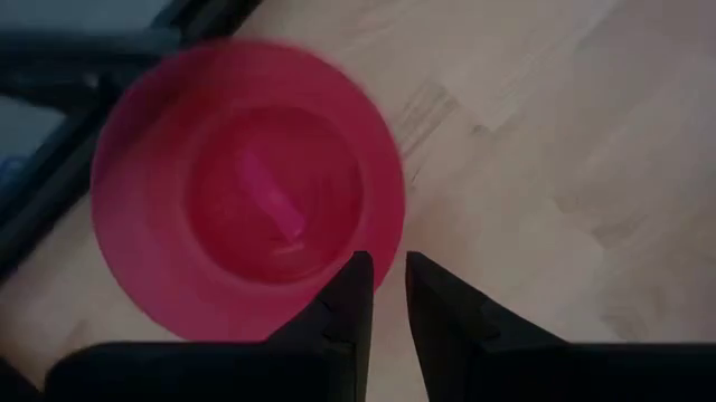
**Question:** From where this photo was taken, how far away is point (x=392, y=258)? Use a full sentence.
**Answer:** Along the camera's viewing axis, point (x=392, y=258) is 0.181 metres out.

**Question:** From where this photo was taken, how far away is point (x=470, y=266)? Use a full sentence.
**Answer:** Along the camera's viewing axis, point (x=470, y=266) is 0.182 metres out.

**Question:** From where this photo was taken, how far away is point (x=408, y=367)? Use a full sentence.
**Answer:** Along the camera's viewing axis, point (x=408, y=367) is 0.185 metres out.

